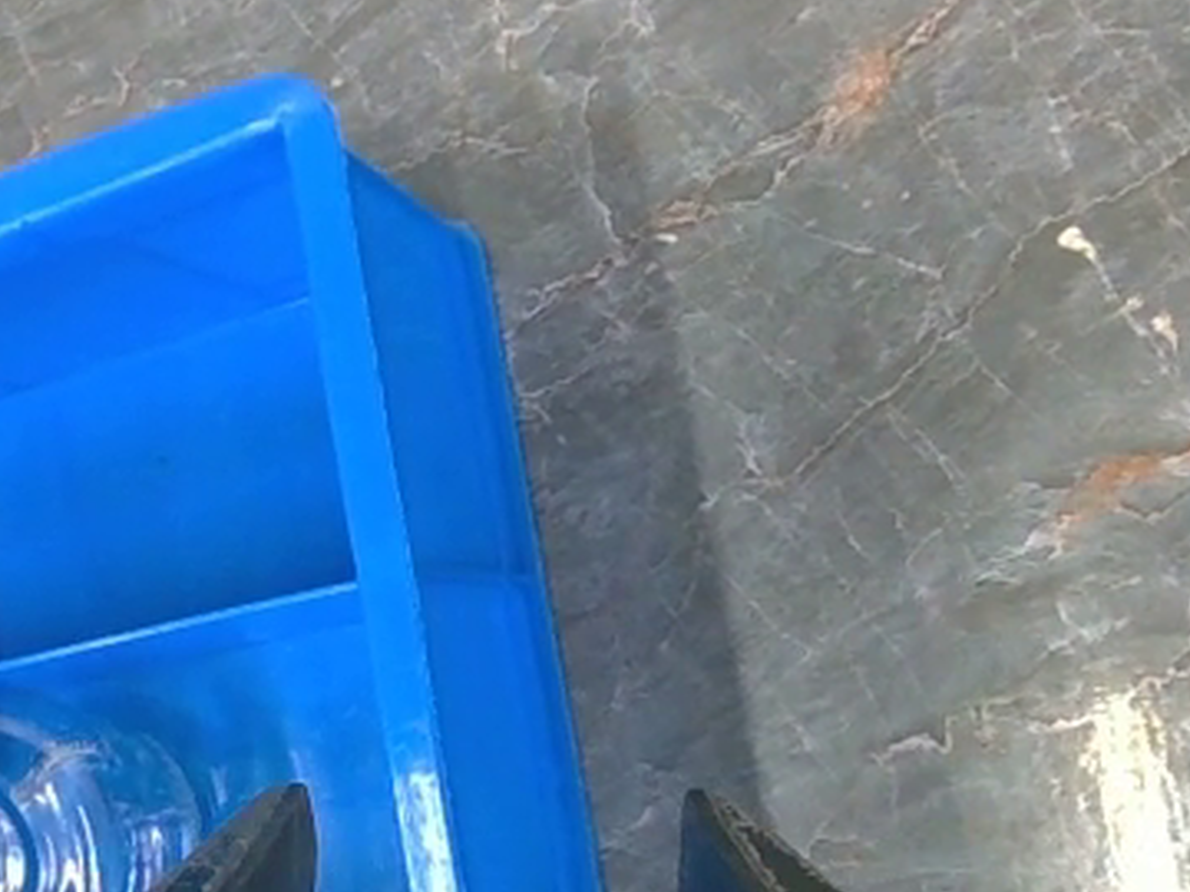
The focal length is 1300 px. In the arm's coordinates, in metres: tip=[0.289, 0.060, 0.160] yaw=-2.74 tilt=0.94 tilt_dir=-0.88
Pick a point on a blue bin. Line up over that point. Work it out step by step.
Blue bin: at (140, 417)
Spot straight below the gripper: (749, 743)
Error right in the picture: about -0.157 m
Error up in the picture: about 0.084 m
Picture right, in the arm's axes = (cos(yaw), sin(yaw)) = (cos(-2.74), sin(-2.74)) = (-0.920, -0.391)
Picture up, in the arm's axes = (-sin(yaw), cos(yaw)) = (0.391, -0.920)
Move = error right * picture right + error up * picture up = -0.157 * (-0.920, -0.391) + 0.084 * (0.391, -0.920) = (0.177, -0.016) m
Goal = tip + move = (0.289, 0.060) + (0.177, -0.016) = (0.466, 0.044) m
Distance to move = sqrt(0.177^2 + (-0.016)^2) = 0.178 m
Already lined up (within 0.02 m)? 0.178 >= 0.02, so no
